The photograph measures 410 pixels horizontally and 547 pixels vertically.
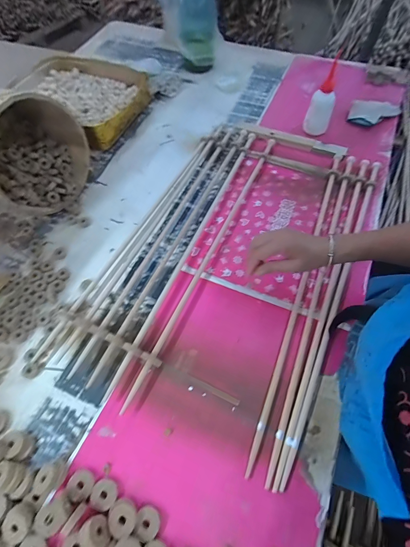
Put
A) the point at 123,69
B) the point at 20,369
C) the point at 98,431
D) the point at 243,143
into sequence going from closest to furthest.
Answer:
the point at 98,431 < the point at 20,369 < the point at 243,143 < the point at 123,69

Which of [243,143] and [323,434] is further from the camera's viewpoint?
[243,143]

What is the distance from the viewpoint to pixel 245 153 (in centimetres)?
70.9

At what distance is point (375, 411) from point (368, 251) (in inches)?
9.55

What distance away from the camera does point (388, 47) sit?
1244mm

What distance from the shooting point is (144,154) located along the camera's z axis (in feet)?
2.451

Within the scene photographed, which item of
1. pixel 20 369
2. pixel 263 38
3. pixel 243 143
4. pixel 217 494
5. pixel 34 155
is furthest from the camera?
pixel 263 38

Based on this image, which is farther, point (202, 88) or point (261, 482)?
point (202, 88)

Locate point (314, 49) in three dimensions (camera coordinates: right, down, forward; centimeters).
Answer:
(72.2, -147.8, 183.4)

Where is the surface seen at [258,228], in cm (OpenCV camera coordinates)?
(11.7, -9.8, 60.7)

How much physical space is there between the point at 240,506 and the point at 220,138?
2.534 ft

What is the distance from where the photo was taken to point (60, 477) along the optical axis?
1.273ft

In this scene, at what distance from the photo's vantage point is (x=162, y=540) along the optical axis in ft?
1.174

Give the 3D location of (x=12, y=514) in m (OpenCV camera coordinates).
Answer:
(-0.254, 0.317, 0.365)

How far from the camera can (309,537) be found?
0.356 meters

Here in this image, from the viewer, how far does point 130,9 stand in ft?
4.517

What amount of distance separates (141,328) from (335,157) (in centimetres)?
60.8

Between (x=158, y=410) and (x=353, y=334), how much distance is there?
13.08 inches

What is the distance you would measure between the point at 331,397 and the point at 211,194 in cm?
48.2

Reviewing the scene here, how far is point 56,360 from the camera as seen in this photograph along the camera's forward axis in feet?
1.575

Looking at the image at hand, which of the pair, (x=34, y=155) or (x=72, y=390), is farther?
(x=34, y=155)

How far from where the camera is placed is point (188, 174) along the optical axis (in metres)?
0.687

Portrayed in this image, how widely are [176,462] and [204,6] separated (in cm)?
110.3
